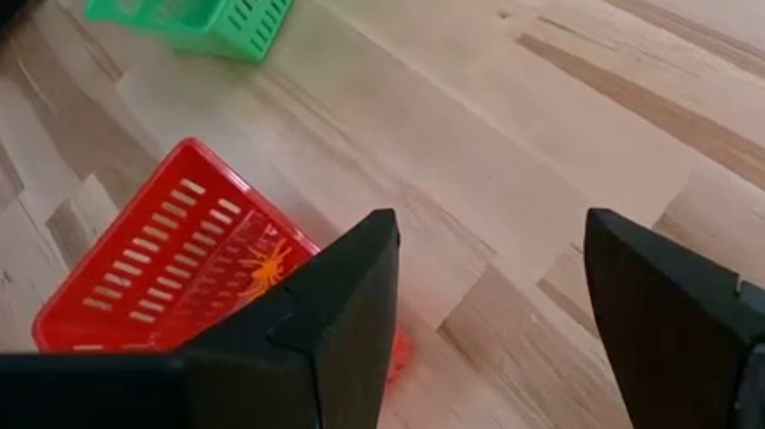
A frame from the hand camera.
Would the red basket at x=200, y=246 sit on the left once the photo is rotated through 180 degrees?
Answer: no
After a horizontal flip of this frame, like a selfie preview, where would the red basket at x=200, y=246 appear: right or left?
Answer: right
